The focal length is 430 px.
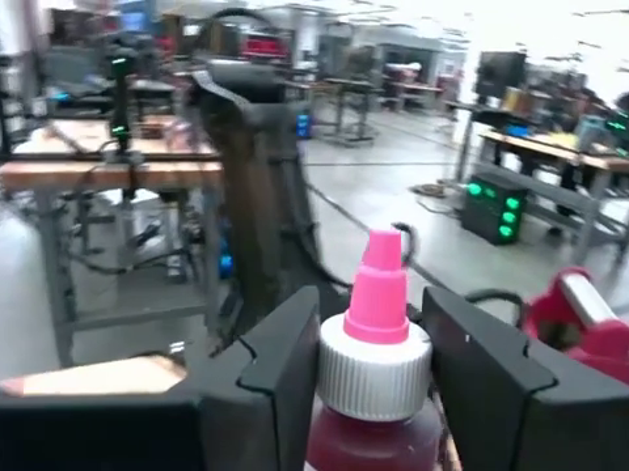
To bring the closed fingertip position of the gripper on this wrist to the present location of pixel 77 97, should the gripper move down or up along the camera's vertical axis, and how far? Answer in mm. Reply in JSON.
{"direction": "up", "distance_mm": 822}

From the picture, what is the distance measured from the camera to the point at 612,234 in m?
3.172

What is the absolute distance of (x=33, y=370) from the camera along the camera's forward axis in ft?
5.809

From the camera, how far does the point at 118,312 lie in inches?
76.87

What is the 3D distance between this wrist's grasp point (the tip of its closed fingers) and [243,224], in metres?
0.308

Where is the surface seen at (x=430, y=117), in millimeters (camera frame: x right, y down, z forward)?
(1731, -1766, 6251)

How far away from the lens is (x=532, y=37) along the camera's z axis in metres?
4.324

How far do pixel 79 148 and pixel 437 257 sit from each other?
2349 mm

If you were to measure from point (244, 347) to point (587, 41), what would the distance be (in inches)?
197.70

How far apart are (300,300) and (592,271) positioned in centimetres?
359.1

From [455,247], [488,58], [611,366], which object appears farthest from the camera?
[488,58]

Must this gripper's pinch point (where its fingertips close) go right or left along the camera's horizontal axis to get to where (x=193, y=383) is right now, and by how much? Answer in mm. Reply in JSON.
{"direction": "left", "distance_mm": 33}

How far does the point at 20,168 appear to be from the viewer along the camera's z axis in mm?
1443

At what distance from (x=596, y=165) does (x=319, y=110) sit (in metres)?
4.147

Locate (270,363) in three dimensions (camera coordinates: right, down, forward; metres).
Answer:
(-0.007, 0.020, 0.066)

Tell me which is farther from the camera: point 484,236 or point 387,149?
point 387,149

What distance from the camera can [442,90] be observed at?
241.02 inches

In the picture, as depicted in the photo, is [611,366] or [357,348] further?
[611,366]

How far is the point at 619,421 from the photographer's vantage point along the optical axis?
0.042 metres

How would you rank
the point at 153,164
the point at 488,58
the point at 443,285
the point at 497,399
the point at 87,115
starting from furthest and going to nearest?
the point at 488,58 > the point at 443,285 > the point at 87,115 > the point at 153,164 > the point at 497,399

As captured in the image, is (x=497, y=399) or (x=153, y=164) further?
(x=153, y=164)

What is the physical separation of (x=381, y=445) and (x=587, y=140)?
351.1cm

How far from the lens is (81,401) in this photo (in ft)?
0.117

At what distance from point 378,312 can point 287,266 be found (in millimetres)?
267

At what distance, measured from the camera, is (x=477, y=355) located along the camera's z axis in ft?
0.241

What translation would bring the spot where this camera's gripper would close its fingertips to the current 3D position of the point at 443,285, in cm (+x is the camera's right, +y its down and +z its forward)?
(81.1, 30.4, 258.1)

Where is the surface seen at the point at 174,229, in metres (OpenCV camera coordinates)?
(-0.877, -0.038, 2.736)
